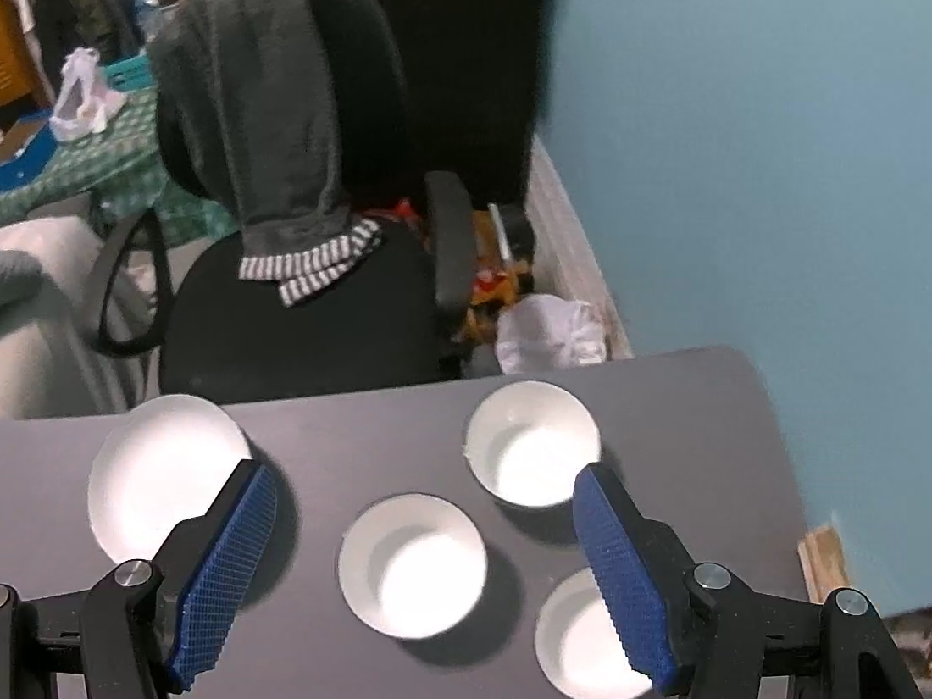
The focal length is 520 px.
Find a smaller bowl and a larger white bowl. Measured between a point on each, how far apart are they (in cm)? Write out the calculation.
Smaller bowl: pixel (529, 438), depth ≈ 43.1 cm
Larger white bowl: pixel (175, 449), depth ≈ 42.8 cm
Offset across the image ≈ 31.5 cm
Depth offset = 43.1 - 42.8 = 0.3 cm
Straight-line distance = √(offset across the image² + depth offset²) = √(31.5² + 0.3²) = 31.5 cm
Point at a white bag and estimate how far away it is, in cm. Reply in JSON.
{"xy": [86, 101], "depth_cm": 132.3}
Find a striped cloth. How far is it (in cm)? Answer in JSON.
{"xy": [307, 274], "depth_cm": 81.4}
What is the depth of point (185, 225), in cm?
145.3
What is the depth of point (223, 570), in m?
0.084
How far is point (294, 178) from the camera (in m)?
0.803
